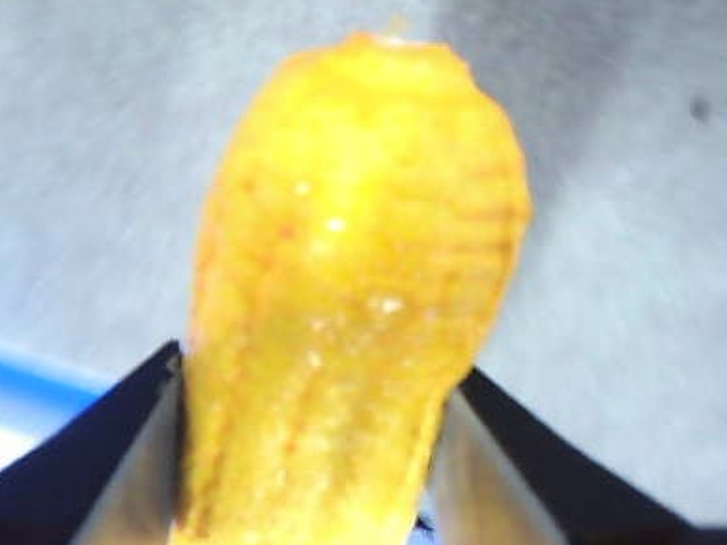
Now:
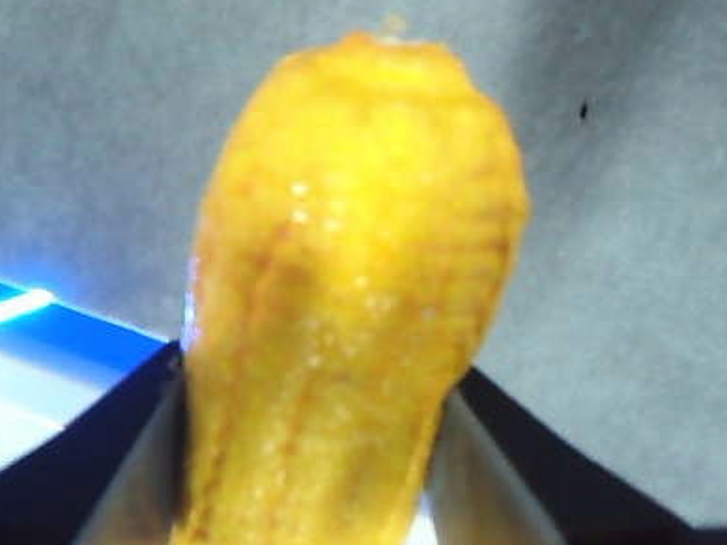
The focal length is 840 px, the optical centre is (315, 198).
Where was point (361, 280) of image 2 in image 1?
moved
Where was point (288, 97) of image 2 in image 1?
moved
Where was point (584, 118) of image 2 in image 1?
[698, 120]
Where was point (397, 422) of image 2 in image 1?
moved
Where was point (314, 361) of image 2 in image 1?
moved
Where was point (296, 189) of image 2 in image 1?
moved
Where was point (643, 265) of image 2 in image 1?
out of view
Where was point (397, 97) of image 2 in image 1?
moved
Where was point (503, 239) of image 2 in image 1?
moved
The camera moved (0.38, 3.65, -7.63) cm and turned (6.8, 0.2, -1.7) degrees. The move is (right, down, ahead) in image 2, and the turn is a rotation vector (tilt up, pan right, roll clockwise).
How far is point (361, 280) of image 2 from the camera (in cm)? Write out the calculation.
Same point in image 1: it moved, so can't triangulate
Depth ~ 9.8 cm
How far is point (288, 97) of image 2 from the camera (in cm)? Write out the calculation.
Same point in image 1: it moved, so can't triangulate
Depth ~ 10.4 cm
